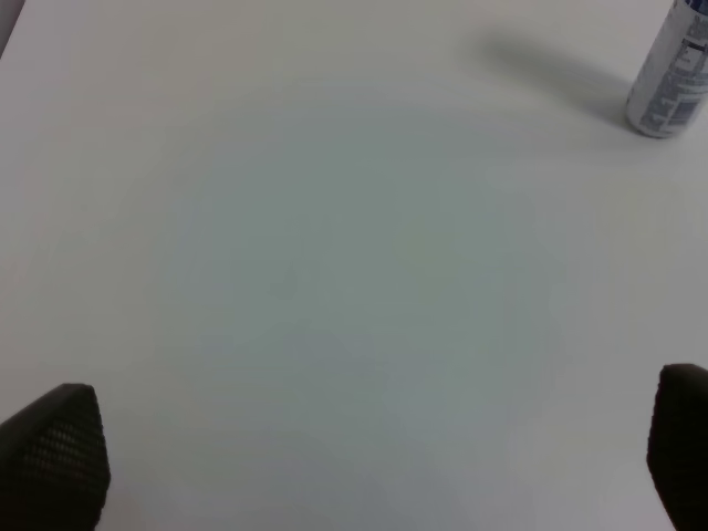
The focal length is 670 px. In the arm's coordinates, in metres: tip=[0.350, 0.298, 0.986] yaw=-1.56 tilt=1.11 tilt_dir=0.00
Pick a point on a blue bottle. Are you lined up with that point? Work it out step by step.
Blue bottle: at (672, 81)
Where the gripper would land if it went straight down: below the image
Offset right in the image ≈ 0.210 m
Offset up in the image ≈ 0.319 m
Image right, in the arm's axes = (cos(yaw), sin(yaw)) = (cos(-1.56), sin(-1.56)) = (0.011, -1.000)
Image up, in the arm's axes = (-sin(yaw), cos(yaw)) = (1.000, 0.011)
Move = offset right · image right + offset up · image up = 0.210 · (0.011, -1.000) + 0.319 · (1.000, 0.011) = (0.321, -0.206) m
Target = tip + move = (0.350, 0.298) + (0.321, -0.206) = (0.671, 0.092) m
Length of the move = √(0.321² + (-0.206)²) = 0.381 m
Lined up (within 0.02 m)? 0.381 ≥ 0.02, so no
